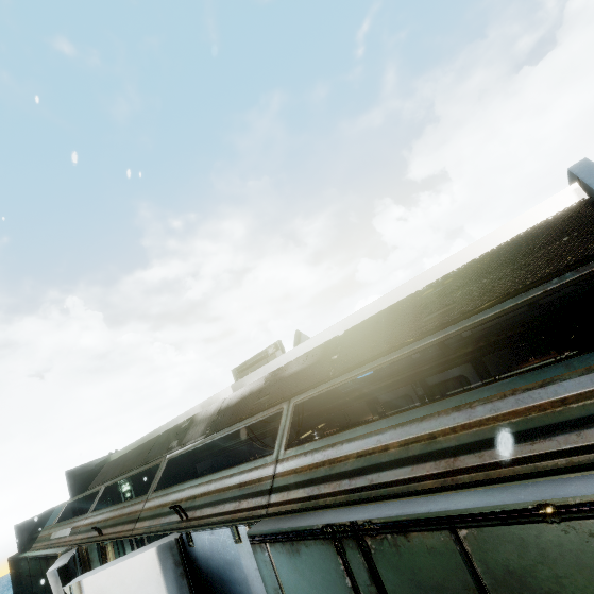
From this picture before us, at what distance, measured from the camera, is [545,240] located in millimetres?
3763

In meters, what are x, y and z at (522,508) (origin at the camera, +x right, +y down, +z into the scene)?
(1.13, 1.07, 1.73)

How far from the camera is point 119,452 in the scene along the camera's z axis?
12.5 m

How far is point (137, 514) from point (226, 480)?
274 centimetres

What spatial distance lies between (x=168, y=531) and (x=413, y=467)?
12.3ft

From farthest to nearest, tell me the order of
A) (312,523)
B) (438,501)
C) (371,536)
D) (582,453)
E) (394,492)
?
(312,523) → (394,492) → (371,536) → (438,501) → (582,453)

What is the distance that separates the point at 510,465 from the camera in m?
2.03

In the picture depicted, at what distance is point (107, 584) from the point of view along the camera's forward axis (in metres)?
3.97

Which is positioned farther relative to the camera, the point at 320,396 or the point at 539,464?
the point at 320,396

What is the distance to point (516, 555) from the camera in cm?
176

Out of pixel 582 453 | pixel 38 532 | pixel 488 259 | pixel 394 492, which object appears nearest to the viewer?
pixel 582 453

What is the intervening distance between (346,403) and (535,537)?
961cm

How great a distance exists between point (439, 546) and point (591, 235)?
10.2 feet

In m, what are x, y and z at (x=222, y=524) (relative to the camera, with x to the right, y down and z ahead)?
(-0.82, 2.50, 3.69)

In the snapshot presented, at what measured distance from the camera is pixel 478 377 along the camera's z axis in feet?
31.2

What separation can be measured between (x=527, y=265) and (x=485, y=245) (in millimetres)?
975

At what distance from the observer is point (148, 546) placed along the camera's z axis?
422 cm

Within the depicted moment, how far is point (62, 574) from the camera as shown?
5.82 meters

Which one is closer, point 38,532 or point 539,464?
point 539,464

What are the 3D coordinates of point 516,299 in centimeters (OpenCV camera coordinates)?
(171, 2, 270)

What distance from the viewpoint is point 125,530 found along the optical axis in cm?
569

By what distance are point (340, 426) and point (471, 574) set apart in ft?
36.4
